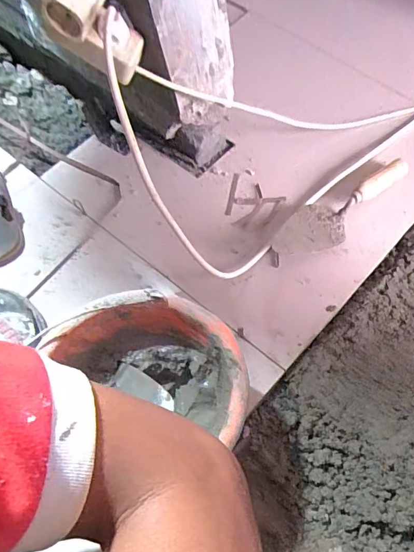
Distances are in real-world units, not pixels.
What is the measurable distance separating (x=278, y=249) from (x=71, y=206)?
371mm

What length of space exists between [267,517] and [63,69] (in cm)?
91.8

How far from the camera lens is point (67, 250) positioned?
2.567 feet

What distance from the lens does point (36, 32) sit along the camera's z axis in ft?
2.944

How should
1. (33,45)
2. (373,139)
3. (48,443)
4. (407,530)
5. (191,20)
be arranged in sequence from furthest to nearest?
(33,45), (373,139), (191,20), (407,530), (48,443)

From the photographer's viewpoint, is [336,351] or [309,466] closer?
[309,466]

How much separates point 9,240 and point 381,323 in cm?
63.8

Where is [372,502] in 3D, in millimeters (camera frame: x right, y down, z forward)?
(231, 318, 503)

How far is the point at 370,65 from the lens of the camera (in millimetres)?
1337

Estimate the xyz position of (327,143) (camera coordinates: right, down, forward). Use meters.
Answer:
(0.241, -0.246, 0.829)

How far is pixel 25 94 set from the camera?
1021 millimetres

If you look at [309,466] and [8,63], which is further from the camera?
[8,63]

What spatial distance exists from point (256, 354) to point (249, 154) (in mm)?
415

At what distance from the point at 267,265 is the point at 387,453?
35.3 centimetres

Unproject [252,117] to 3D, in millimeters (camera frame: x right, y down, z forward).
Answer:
(91, -261, 775)

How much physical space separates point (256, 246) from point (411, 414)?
1.199ft

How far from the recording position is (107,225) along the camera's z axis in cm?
78.7

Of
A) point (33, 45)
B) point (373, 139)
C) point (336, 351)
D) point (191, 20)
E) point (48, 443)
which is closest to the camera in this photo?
point (48, 443)

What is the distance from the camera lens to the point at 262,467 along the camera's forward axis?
561 mm

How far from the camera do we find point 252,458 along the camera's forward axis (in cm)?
56.9

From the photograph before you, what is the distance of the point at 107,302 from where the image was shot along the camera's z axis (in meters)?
0.536

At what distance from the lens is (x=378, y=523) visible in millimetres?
493

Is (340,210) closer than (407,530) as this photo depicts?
No
